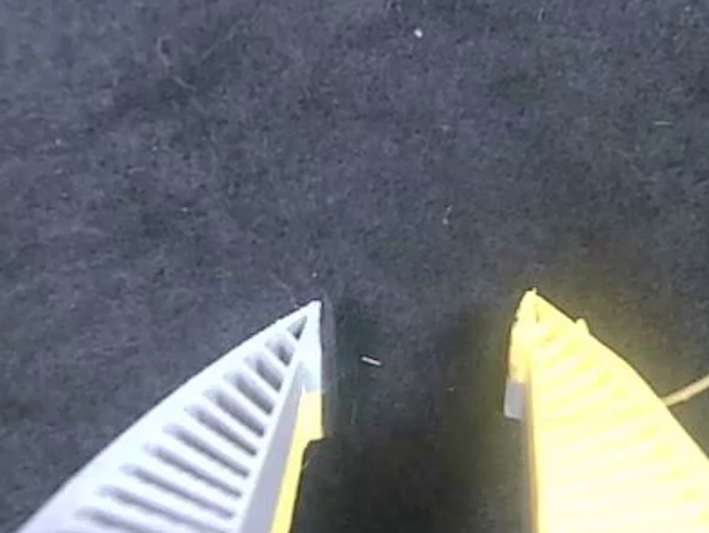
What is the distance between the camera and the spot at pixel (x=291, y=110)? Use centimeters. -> 12.6
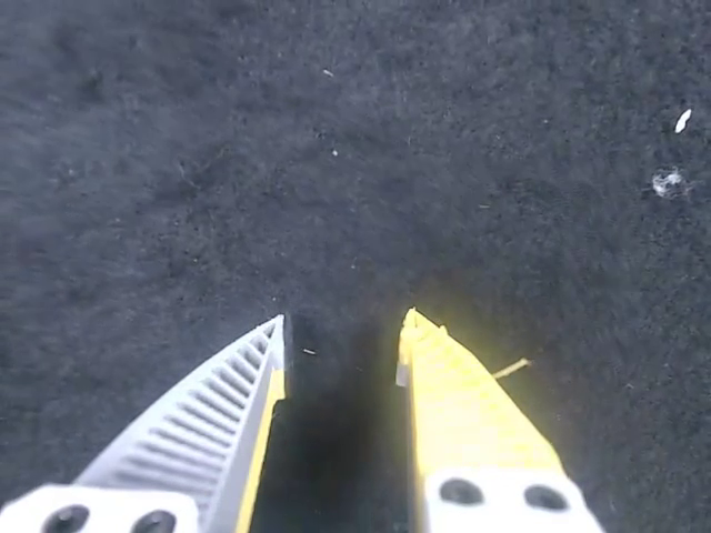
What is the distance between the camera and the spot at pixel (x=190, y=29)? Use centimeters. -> 11.9
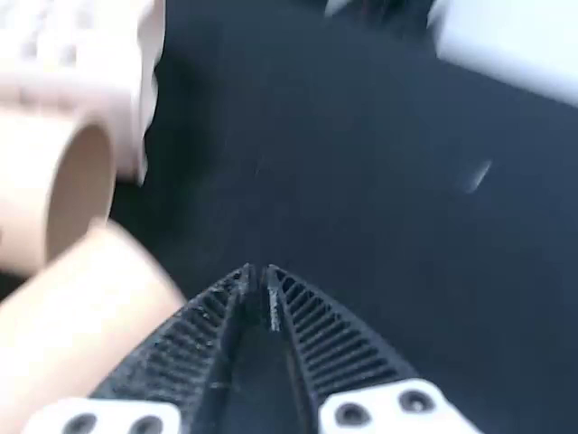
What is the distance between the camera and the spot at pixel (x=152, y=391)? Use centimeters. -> 8.3
